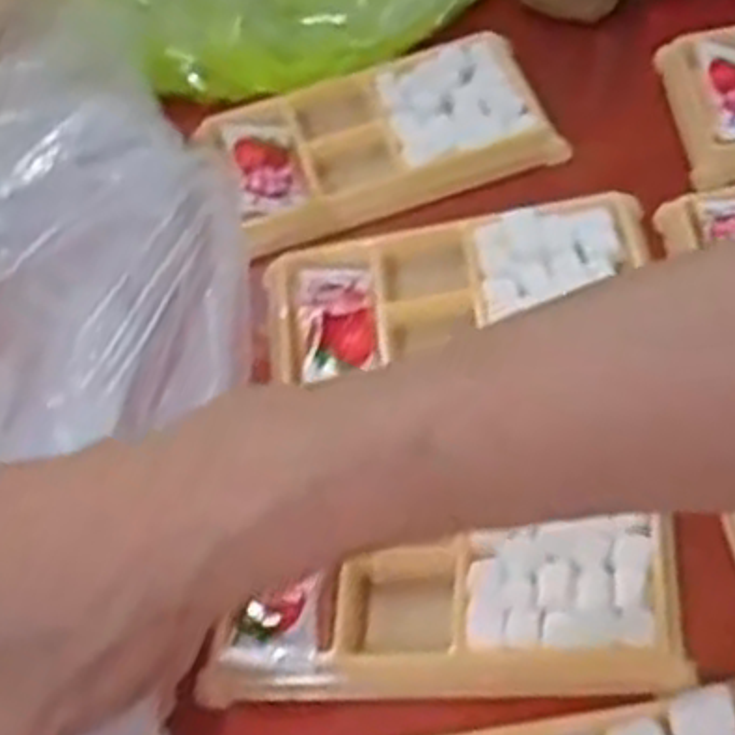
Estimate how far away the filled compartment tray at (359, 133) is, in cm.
49.5
